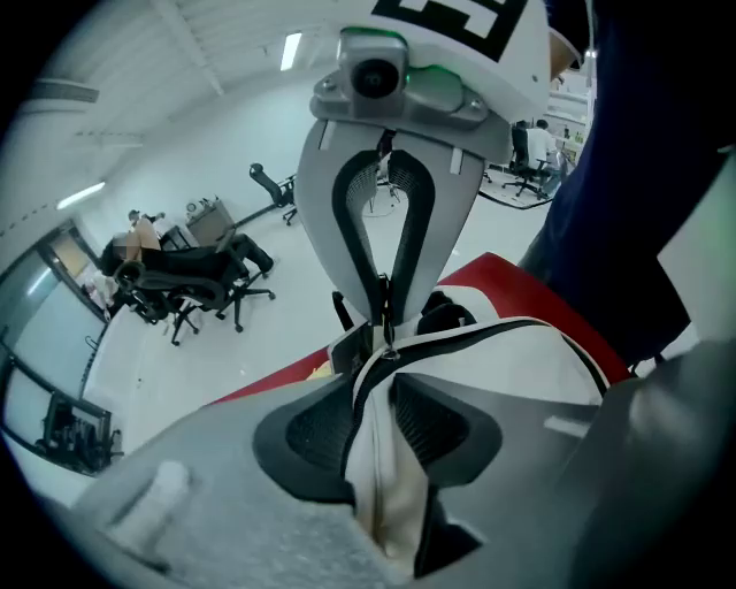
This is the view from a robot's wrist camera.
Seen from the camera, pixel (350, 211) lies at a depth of 3.3 in.
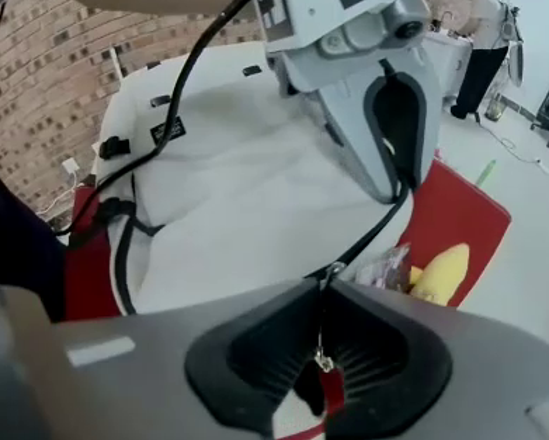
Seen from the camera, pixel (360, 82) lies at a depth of 3.8 in.
